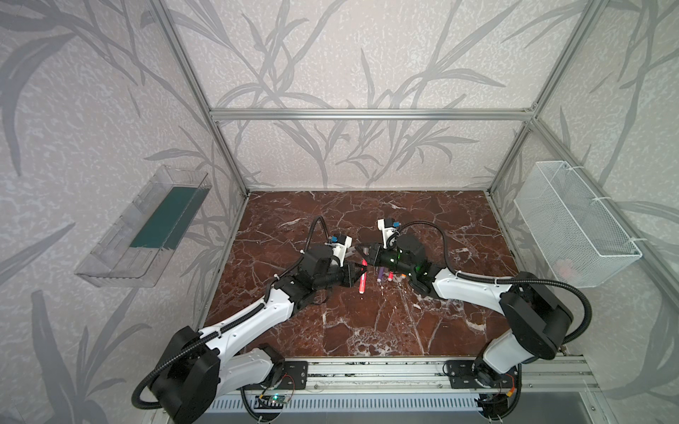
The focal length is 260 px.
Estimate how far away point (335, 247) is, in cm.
73.3
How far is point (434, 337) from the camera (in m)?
0.83
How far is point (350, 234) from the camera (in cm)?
108.2
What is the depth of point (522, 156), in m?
1.07
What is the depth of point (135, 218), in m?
0.67
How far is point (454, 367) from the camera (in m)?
0.76
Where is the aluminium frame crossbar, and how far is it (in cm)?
(218, 115), 95.5 cm
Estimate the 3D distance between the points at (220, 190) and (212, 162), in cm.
12.2
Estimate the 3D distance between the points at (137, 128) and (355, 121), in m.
0.67
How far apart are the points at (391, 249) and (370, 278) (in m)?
0.24
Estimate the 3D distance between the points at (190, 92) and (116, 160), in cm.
38.3
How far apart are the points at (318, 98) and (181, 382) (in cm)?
87.2
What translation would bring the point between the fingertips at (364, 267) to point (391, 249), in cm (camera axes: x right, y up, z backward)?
7.8, 6.2, 4.4
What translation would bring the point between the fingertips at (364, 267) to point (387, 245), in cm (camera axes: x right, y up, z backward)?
6.5, 7.4, 4.9
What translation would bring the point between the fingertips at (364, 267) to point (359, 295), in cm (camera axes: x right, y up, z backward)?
-1.5, -12.1, -11.5
